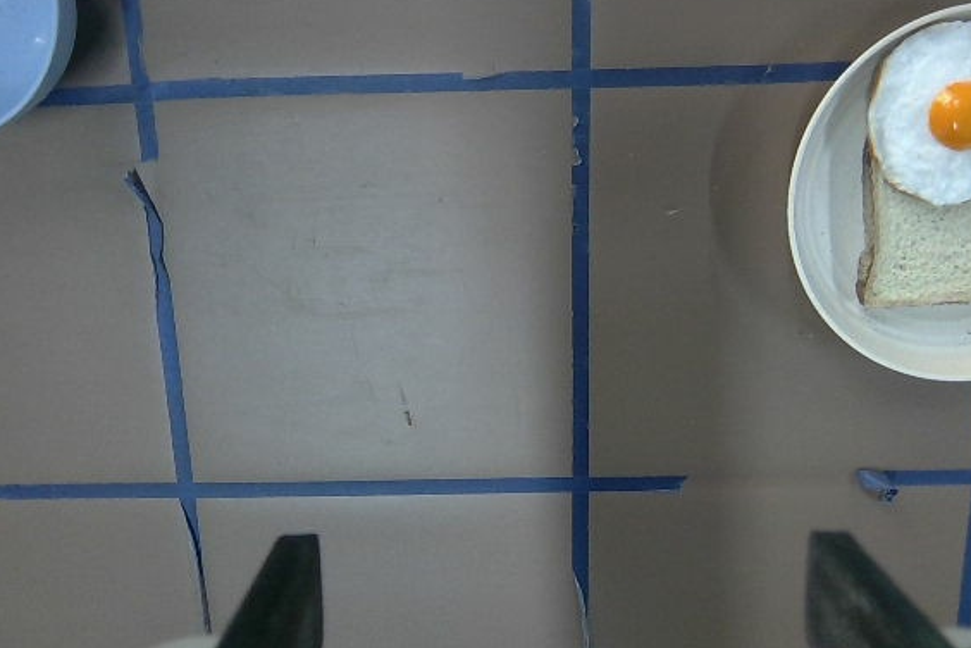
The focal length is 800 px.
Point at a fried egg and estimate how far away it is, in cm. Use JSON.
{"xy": [956, 107], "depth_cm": 40.4}
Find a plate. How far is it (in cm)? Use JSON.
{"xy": [956, 342], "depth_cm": 45.6}
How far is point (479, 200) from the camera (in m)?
0.45
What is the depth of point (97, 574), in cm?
50.9
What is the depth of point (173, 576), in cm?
50.8
